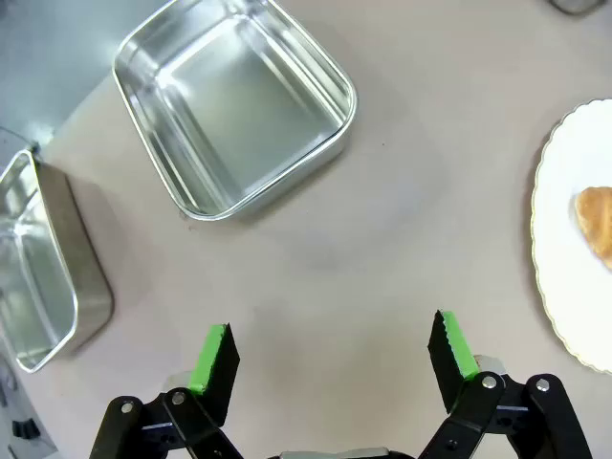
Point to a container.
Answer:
[234, 99]

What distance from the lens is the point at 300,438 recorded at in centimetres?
23.1

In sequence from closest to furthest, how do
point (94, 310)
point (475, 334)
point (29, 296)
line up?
1. point (475, 334)
2. point (94, 310)
3. point (29, 296)

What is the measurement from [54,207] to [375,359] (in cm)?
28.4

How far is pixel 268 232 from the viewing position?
0.248 meters

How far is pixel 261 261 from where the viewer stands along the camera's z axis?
24.7 centimetres

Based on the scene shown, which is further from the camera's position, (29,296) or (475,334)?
(29,296)

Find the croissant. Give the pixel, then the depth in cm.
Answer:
(597, 222), 18.2 cm

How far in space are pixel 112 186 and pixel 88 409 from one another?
0.727ft

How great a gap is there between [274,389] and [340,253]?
11.1cm

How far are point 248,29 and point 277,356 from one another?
268 millimetres

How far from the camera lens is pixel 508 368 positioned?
0.685 ft

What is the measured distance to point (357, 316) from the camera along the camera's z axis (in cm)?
23.2

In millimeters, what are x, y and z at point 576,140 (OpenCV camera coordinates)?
(205, -72, 200)

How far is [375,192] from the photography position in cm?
23.7

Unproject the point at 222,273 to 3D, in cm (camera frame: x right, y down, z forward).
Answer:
(-6.2, 2.9, 25.1)

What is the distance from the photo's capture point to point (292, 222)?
0.245 metres

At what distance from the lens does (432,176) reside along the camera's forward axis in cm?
23.0

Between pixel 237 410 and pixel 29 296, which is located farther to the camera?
pixel 29 296
